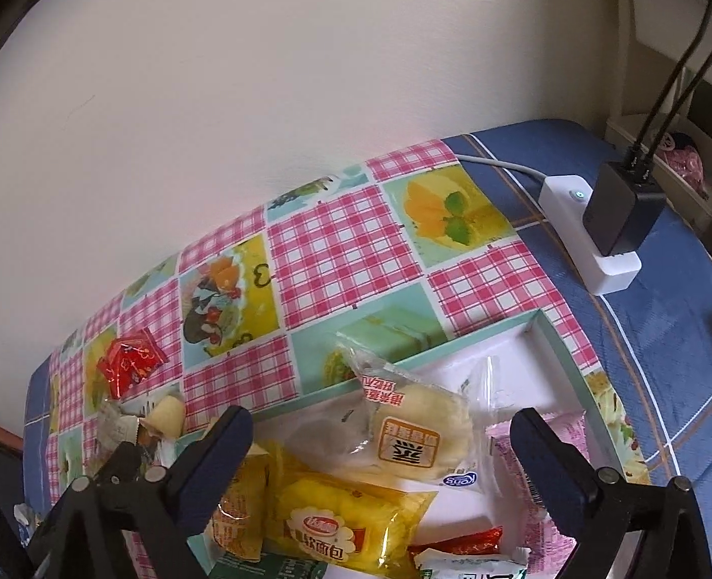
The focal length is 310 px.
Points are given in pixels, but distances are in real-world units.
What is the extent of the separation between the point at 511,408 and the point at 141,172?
414 millimetres

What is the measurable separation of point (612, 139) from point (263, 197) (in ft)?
1.609

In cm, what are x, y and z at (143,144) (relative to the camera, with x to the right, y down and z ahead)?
(-22.9, -16.0, 24.9)

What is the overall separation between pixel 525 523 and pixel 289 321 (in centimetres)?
23.1

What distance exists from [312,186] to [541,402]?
305 mm

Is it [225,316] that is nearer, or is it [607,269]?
[607,269]

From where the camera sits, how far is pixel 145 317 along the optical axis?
1.044ft

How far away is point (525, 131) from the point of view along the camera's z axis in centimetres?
32.4

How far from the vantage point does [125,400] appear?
27.7 cm

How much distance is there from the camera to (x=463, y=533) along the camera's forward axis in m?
0.136

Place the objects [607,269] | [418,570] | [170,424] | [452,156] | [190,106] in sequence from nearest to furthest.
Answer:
[418,570], [607,269], [170,424], [190,106], [452,156]

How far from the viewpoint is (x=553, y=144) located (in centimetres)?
30.1

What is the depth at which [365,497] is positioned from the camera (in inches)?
5.51

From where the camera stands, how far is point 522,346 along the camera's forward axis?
0.190 meters

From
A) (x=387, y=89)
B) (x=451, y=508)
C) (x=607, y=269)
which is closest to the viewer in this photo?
(x=451, y=508)

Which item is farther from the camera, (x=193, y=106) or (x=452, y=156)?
(x=452, y=156)

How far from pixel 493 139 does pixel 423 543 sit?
41.0 cm

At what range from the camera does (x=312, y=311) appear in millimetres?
260

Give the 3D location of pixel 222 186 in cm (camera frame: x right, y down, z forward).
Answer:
(-15.2, -11.9, 31.8)

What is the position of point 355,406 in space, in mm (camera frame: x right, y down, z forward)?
(-1, 78, 198)

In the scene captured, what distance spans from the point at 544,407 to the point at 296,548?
7.00 inches

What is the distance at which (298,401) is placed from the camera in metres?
0.188

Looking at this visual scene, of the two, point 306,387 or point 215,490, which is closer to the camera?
point 215,490
